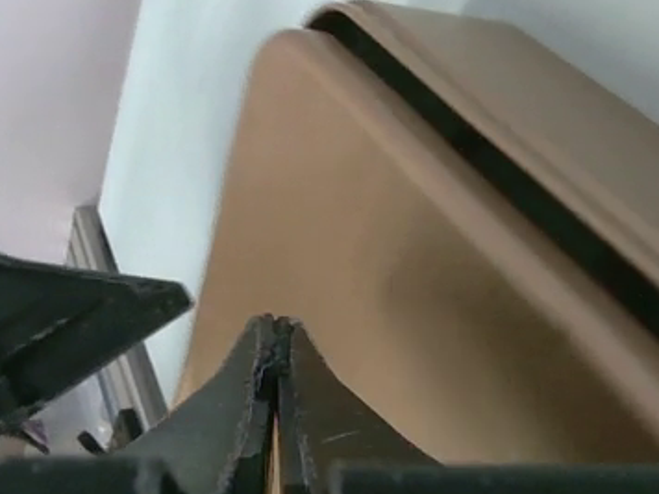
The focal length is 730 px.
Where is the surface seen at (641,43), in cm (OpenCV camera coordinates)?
(7.5, -4.9, 17.9)

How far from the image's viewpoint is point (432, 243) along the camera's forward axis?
140 mm

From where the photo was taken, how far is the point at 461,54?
172mm

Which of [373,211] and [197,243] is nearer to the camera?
[373,211]

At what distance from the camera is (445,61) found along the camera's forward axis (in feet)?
0.535

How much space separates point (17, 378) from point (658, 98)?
23.7 centimetres

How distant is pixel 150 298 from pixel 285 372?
19.4 centimetres

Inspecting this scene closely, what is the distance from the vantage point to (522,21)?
0.687ft

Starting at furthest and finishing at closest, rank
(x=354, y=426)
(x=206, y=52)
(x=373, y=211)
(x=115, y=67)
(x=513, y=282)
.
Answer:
(x=115, y=67)
(x=206, y=52)
(x=373, y=211)
(x=513, y=282)
(x=354, y=426)

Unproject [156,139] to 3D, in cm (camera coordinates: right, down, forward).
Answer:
(-11.3, -7.0, 46.5)

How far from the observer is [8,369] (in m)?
0.271

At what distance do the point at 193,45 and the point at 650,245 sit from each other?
33.5 cm

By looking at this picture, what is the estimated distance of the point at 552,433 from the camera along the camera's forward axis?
11.8 cm

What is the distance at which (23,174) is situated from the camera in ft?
1.970

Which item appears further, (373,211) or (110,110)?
(110,110)

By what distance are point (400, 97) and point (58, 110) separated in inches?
18.81

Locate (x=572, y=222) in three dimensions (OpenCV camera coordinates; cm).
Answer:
(4.3, -0.4, 13.0)

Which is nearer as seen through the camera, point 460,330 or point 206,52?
point 460,330

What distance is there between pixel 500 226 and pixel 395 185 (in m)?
0.028

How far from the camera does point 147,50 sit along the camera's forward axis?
1.563 feet

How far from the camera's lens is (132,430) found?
1.649ft

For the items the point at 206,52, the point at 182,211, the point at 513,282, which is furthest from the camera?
the point at 182,211

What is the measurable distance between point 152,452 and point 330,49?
0.405 ft
